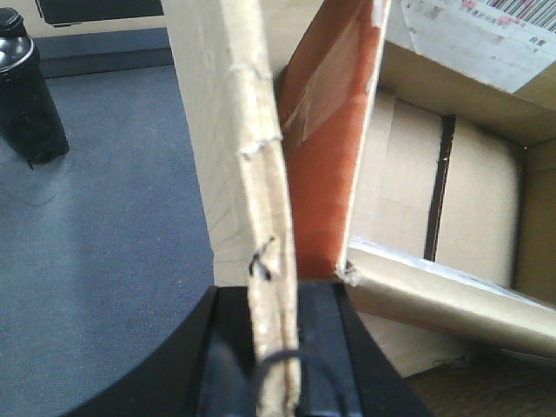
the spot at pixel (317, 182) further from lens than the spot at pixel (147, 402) Yes.
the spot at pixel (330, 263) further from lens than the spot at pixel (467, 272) No.
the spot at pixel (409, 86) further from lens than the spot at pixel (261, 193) Yes.
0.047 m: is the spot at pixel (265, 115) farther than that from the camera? Yes.
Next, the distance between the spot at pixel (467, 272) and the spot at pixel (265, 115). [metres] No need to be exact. 0.26
